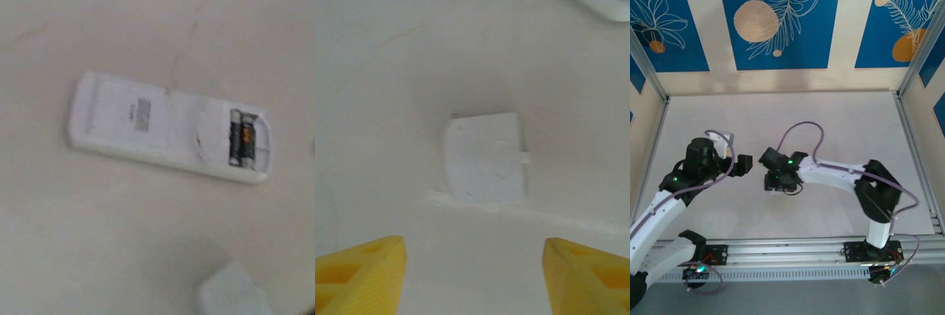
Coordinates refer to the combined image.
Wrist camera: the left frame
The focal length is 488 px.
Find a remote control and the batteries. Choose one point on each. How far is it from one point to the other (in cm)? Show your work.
Remote control: at (169, 127), depth ≈ 33.1 cm
Batteries: at (240, 141), depth ≈ 34.1 cm
Gap in the image plane ≈ 5.1 cm
Depth gap = 34.1 − 33.1 = 1.0 cm
Distance = √(gap in the image plane² + depth gap²) = √(5.1² + 1.0²) = 5.2 cm
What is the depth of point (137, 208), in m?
0.316
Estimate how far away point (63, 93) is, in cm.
34.1
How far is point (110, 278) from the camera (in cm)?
29.2
